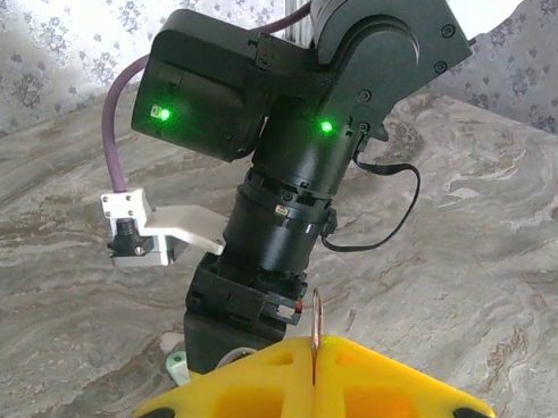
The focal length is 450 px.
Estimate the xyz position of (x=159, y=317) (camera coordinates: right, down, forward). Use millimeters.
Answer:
(-100, 91, 383)

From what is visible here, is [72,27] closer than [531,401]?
No

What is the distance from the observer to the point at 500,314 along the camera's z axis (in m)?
0.38

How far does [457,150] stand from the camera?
587mm

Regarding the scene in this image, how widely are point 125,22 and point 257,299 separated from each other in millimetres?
599

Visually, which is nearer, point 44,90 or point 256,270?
point 256,270

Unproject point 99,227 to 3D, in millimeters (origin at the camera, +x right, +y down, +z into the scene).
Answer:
(-183, 19, 468)

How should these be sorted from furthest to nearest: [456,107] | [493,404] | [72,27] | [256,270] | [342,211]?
1. [456,107]
2. [72,27]
3. [342,211]
4. [493,404]
5. [256,270]

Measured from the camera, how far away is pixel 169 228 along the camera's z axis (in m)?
0.27

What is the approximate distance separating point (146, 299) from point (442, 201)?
333 millimetres

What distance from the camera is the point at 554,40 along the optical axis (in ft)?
2.09

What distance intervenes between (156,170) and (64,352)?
0.24 meters

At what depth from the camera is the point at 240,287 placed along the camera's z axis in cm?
24.8

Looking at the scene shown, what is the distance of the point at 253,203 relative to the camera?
0.26 m

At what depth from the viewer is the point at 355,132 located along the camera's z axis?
221 mm

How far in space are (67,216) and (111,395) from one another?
0.22 metres

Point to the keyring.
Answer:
[316,315]

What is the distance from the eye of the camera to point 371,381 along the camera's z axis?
0.07 metres
